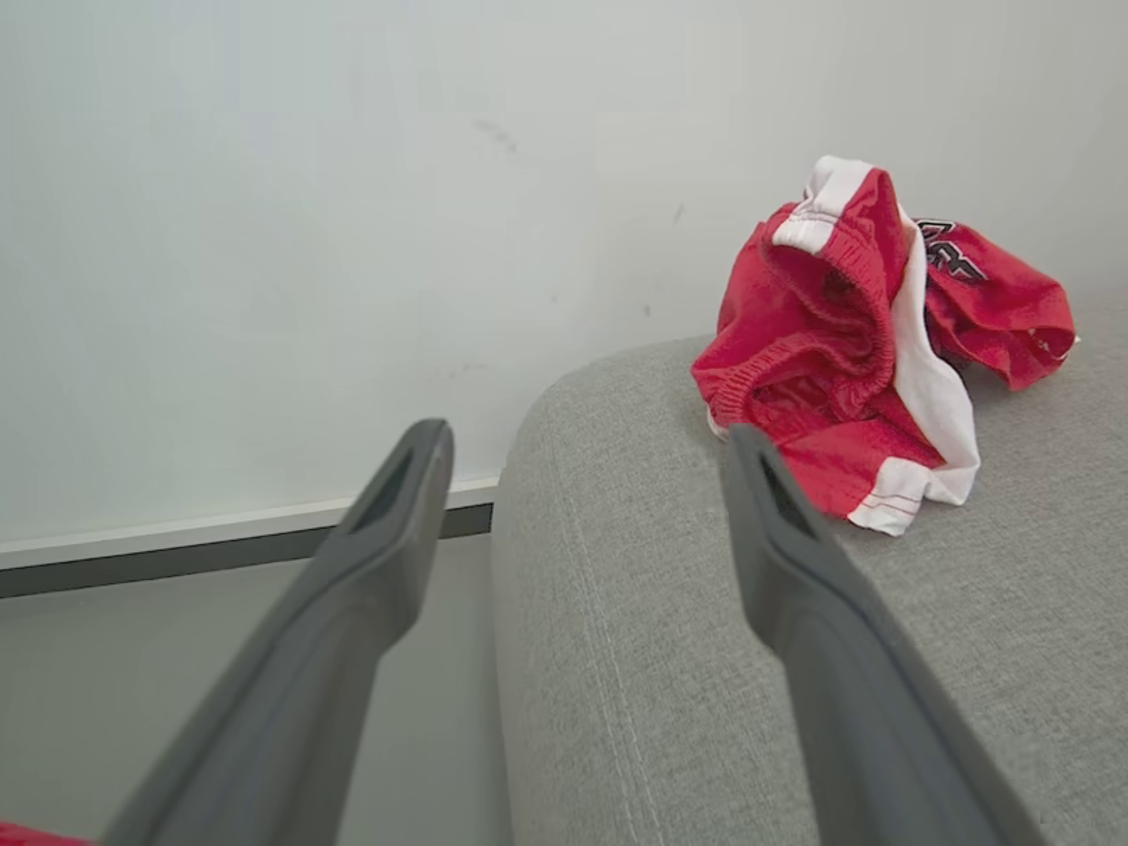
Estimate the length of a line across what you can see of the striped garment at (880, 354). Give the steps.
Physical size ≈ 13.1 cm
Edge pixels: (739, 253), (974, 422)
Size in pixels = √((974 − 739)² + (422 − 253)²) = 289 px
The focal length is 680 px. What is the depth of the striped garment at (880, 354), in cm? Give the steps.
Distance from the camera = focal length × physical size / size in pixels = 680 × 13.1 / 289 = 30.8 cm
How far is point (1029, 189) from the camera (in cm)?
67.3
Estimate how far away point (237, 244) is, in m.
0.57
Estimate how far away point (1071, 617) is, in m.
0.22
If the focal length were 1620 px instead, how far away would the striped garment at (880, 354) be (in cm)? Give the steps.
Distance from the camera = focal length × physical size / size in pixels = 1620 × 13.1 / 289 = 73.4 cm
